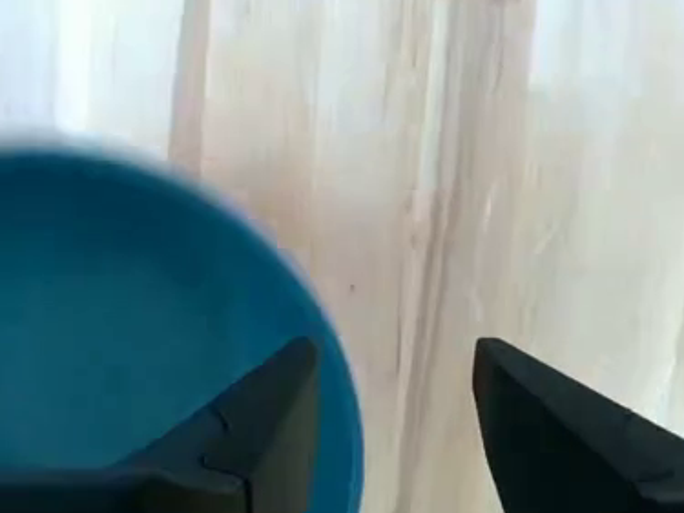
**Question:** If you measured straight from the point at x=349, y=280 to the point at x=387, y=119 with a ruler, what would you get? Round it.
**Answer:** They're about 0.07 m apart.

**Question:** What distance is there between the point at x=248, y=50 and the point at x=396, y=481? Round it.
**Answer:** Close to 0.19 m.

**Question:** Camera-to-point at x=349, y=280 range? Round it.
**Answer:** Roughly 0.24 m.

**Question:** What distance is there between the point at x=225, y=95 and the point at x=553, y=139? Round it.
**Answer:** Looks like 0.14 m.

